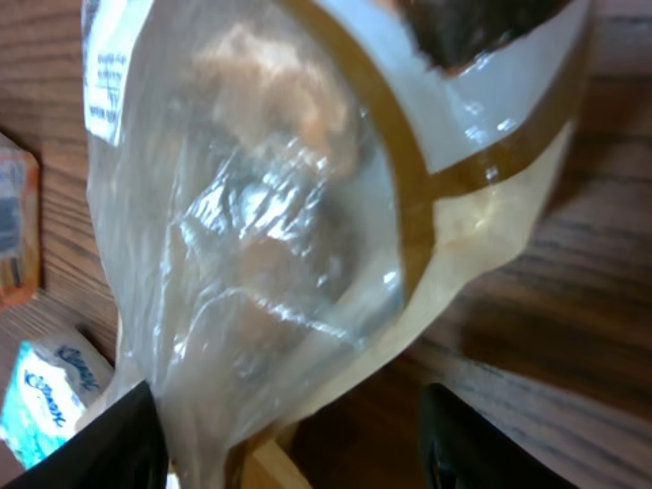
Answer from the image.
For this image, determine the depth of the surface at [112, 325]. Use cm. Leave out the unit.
18.4
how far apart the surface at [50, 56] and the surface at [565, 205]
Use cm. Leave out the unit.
18.0
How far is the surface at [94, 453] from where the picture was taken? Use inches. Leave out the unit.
2.4
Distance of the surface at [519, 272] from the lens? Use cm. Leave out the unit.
9.7
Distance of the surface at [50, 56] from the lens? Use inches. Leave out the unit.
6.3
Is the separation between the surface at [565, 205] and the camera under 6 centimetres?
no
